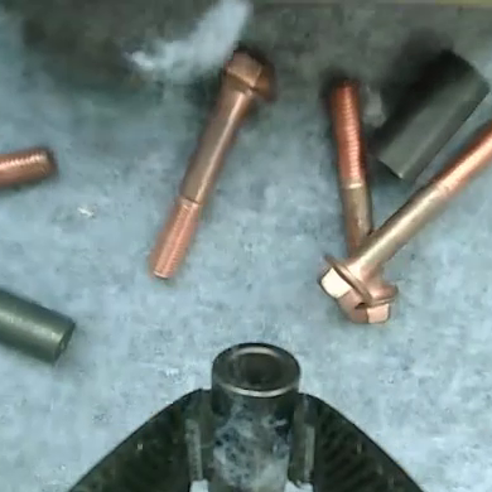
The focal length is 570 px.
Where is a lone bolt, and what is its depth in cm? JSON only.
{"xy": [208, 157], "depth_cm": 17.0}
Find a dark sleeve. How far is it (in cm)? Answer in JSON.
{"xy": [255, 435], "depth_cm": 10.9}
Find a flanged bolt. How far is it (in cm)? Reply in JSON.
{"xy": [419, 221], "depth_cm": 16.9}
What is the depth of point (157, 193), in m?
0.182
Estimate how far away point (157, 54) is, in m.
0.165
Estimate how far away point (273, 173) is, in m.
0.180
